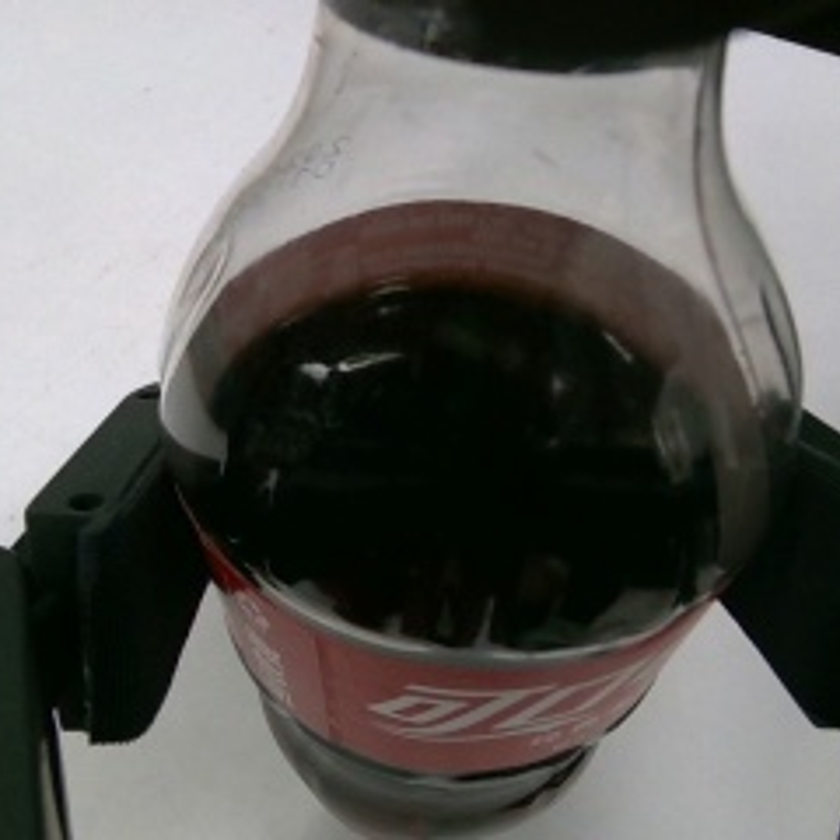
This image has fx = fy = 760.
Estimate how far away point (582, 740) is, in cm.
9.1
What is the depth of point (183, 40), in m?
0.367
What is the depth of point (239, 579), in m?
0.077
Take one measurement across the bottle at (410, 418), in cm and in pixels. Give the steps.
True span ~ 6.8 cm
Edges: (166, 418), (796, 418)
Apparent span = 796 - 166 = 630 px
